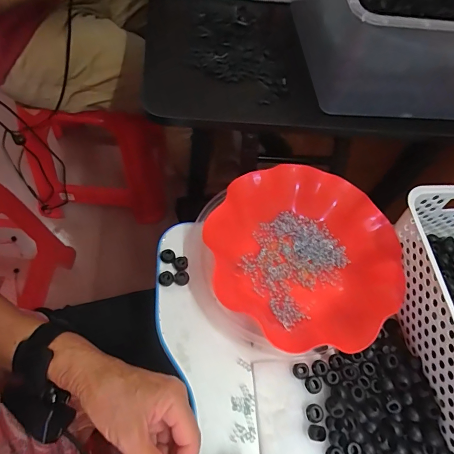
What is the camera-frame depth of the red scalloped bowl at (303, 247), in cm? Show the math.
Edges: (202, 240), (399, 242)
Physical size across the view ~ 23.7 cm
Apparent size = sqrt((399 - 202)**2 + (242 - 240)**2) = 197 px
Focal length ~ 360 px
Depth = focal length * physical size / apparent size = 360 * 23.7 / 197 = 43.3 cm
